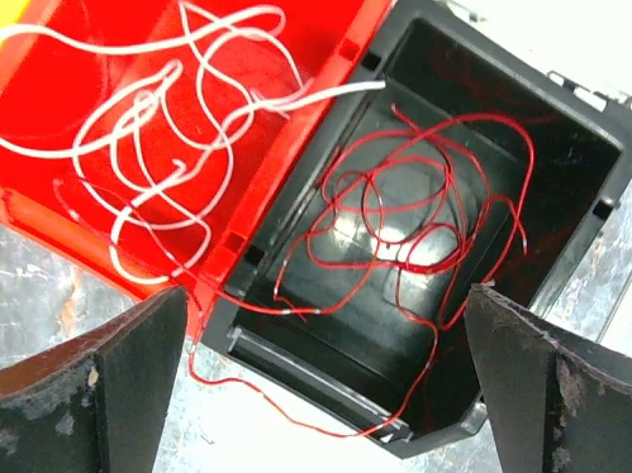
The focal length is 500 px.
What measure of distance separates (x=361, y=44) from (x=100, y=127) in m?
0.151

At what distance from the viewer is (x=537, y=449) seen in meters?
0.099

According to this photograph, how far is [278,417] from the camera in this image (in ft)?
0.905

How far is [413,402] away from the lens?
25.2cm

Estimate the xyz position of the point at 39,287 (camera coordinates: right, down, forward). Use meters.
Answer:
(-0.151, 0.028, 0.274)

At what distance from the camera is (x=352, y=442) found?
0.906ft

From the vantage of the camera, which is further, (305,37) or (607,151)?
(305,37)

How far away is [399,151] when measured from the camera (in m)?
0.271

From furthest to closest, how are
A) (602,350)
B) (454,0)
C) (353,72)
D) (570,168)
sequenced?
(454,0) > (570,168) > (353,72) > (602,350)

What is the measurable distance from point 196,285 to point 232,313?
2.0 cm

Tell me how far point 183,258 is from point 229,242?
0.080 metres

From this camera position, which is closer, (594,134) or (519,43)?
(594,134)

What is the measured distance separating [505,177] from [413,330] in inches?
3.92

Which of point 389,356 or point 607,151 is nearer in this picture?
point 607,151

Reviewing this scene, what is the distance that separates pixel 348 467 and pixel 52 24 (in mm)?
259

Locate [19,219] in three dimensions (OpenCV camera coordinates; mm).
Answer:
(-139, -8, 235)

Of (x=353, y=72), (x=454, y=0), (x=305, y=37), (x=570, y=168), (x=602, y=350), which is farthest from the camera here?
(x=454, y=0)

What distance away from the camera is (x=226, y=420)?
276mm

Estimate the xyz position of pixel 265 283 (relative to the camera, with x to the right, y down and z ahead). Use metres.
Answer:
(-0.027, 0.026, 0.272)

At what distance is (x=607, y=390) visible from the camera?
0.243ft

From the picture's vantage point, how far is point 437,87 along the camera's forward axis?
24.5 centimetres

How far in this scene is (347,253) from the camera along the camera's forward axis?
273 millimetres

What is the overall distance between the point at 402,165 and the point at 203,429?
184 millimetres
